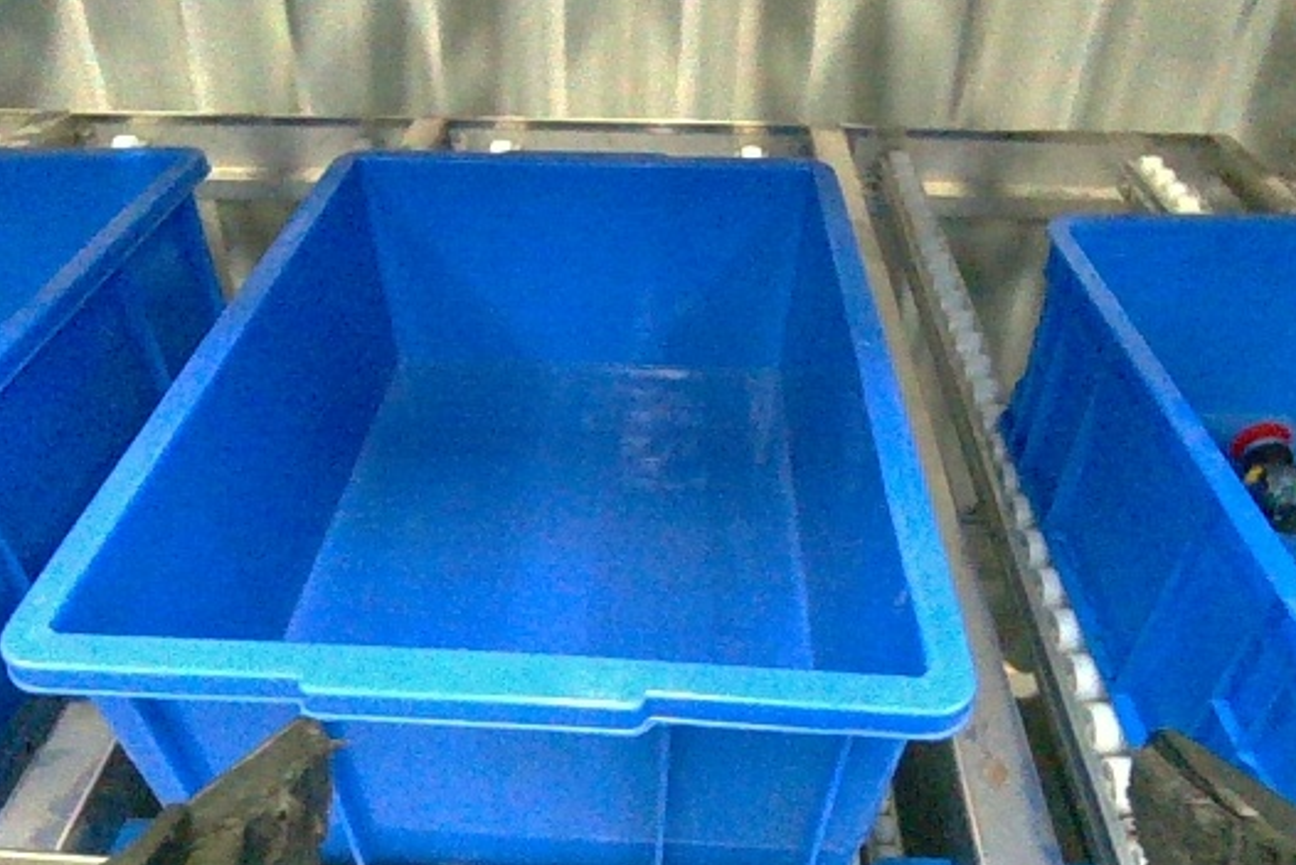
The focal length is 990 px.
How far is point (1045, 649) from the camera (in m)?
0.551
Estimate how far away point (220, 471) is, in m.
0.491
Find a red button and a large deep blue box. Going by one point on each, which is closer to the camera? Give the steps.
Red button: pixel (1277, 476), depth ≈ 66.1 cm
Large deep blue box: pixel (489, 425), depth ≈ 74.0 cm
Compare the depths: 66.1 < 74.0
Answer: red button
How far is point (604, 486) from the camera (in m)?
0.685
